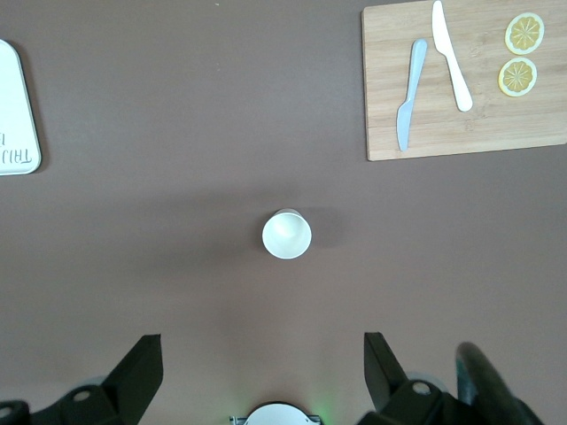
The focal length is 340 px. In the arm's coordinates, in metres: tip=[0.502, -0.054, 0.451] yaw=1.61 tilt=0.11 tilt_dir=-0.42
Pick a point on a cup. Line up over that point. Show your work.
Cup: pixel (286, 235)
Spot straight below the gripper: (289, 193)
Offset right in the image ≈ -0.004 m
Offset up in the image ≈ -0.064 m
Image right, in the arm's axes = (cos(yaw), sin(yaw)) = (cos(1.61), sin(1.61)) = (-0.039, 0.999)
Image up, in the arm's axes = (-sin(yaw), cos(yaw)) = (-0.999, -0.039)
Move = offset right × image right + offset up × image up = -0.004 × (-0.039, 0.999) + (-0.064) × (-0.999, -0.039) = (0.064, -0.002) m
Goal = tip + move = (0.502, -0.054) + (0.064, -0.002) = (0.566, -0.056) m
Length of the move = √(0.064² + (-0.002)²) = 0.064 m
Lined up to begin with (within 0.02 m)? 0.064 ≥ 0.02, so no
